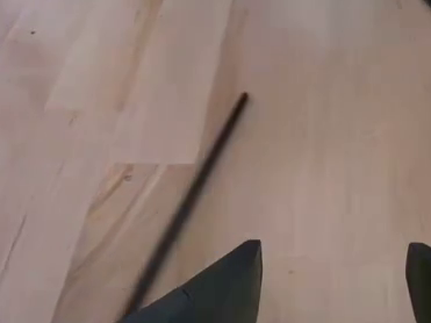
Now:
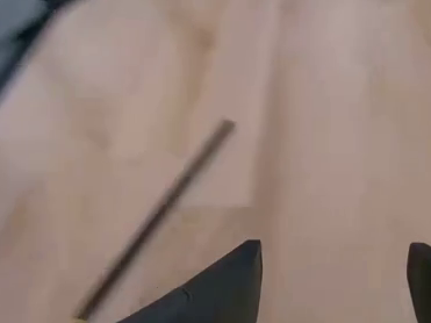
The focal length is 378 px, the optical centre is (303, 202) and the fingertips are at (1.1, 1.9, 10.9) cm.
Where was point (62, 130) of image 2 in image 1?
out of view
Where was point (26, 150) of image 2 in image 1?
out of view
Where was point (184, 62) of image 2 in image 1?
[133, 13]
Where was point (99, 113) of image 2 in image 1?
[34, 61]
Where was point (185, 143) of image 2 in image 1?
[129, 99]
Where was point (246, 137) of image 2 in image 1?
[198, 93]
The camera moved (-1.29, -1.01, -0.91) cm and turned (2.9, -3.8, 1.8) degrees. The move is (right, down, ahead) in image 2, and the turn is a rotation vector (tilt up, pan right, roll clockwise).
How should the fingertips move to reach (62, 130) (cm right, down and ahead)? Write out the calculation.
Same point in image 1: out of view, so can't triangulate
Depth ≈ 24.2 cm
Right of the camera ≈ -15.7 cm
Down from the camera ≈ -4.6 cm
From the fingertips = (right, down, depth) - fingertips = (-15.7, -4.6, 24.2) - (1.1, 1.9, 10.9) = (-16.8, -6.5, 13.3) cm
Would closing now pinch that exact spot? no
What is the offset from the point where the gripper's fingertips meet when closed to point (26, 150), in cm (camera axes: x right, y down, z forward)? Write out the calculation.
Same point in image 1: out of view, so can't triangulate
Depth ≈ 23.6 cm
Right of the camera ≈ -17.6 cm
Down from the camera ≈ -3.3 cm
From the fingertips = (right, down, depth) - fingertips = (-17.6, -3.3, 23.6) - (1.1, 1.9, 10.9) = (-18.7, -5.2, 12.7) cm
Would closing now pinch that exact spot? no
